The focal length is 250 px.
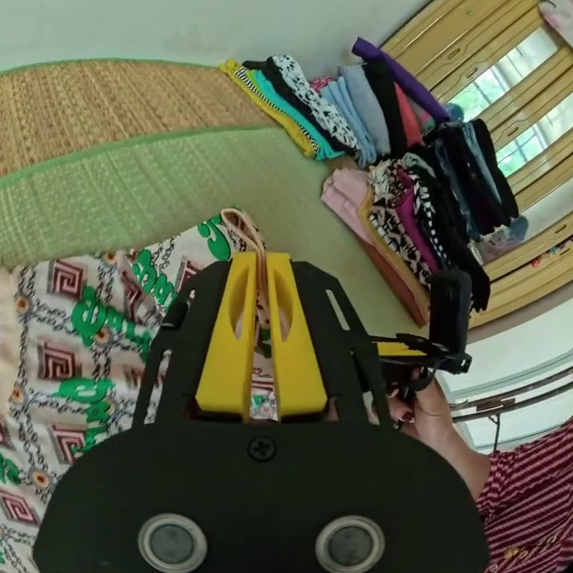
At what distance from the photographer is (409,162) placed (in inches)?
26.94

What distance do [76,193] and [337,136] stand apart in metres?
0.62

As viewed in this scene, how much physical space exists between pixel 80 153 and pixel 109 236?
0.15 metres

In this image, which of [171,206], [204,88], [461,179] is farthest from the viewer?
[461,179]

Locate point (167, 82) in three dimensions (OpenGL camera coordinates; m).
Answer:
(-0.255, 0.443, -0.382)

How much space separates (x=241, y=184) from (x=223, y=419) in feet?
1.43

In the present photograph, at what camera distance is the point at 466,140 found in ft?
2.12

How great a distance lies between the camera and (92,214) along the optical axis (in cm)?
23.9

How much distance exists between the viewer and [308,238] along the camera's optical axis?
509 millimetres

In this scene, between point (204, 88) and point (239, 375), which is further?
point (204, 88)

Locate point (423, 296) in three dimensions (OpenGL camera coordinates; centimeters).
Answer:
(36.6, -3.1, -60.9)

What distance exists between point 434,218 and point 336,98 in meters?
0.61

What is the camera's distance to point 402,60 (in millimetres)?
893

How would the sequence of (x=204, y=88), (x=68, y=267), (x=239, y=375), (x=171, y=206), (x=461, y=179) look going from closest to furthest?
(x=239, y=375) → (x=68, y=267) → (x=171, y=206) → (x=204, y=88) → (x=461, y=179)

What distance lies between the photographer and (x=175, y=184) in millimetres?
335

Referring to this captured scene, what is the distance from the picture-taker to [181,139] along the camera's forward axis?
0.37 meters

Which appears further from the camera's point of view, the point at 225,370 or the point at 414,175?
the point at 414,175

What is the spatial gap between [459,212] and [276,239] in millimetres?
741

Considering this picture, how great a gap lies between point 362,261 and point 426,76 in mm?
1172

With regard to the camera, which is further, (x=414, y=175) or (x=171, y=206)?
(x=414, y=175)

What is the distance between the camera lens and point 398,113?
2.435ft

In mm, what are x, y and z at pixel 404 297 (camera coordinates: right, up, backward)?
(334, -36, -663)

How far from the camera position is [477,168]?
2.217 ft
